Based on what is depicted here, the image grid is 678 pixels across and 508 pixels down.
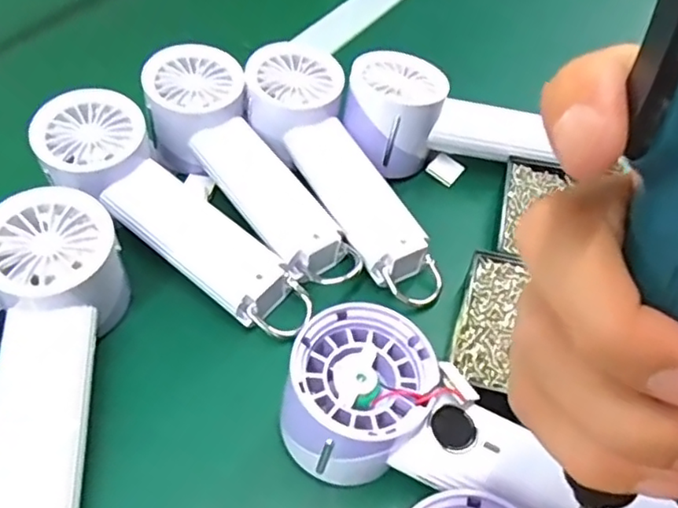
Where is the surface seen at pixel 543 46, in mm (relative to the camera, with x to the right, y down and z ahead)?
(232, -235, 699)

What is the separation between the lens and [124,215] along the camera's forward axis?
35.7 cm

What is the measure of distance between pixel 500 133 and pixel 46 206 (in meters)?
0.280

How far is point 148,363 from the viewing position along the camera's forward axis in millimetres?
327

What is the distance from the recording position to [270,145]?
40.1 cm

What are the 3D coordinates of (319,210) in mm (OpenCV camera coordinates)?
(-12, -27, 374)

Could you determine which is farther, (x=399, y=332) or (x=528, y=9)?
(x=528, y=9)

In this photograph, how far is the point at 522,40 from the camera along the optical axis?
70.4 centimetres

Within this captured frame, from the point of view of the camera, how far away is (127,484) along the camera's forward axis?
290mm

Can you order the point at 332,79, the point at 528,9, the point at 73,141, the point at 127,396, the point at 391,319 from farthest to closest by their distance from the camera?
the point at 528,9 > the point at 332,79 > the point at 73,141 > the point at 127,396 > the point at 391,319

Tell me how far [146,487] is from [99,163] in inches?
7.09

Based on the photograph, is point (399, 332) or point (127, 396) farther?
point (127, 396)

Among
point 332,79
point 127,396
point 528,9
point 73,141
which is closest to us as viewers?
point 127,396

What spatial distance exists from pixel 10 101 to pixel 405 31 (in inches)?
18.14

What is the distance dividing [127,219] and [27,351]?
0.311 feet

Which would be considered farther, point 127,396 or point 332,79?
point 332,79

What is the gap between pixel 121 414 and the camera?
30.9 cm

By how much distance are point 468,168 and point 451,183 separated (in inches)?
0.66

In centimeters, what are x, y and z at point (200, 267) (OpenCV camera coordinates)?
(-7.7, 0.8, 34.1)

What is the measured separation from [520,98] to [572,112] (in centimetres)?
67.7

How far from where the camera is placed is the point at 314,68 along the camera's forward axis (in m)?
0.409

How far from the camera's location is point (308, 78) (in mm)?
403

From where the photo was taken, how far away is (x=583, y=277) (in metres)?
0.131
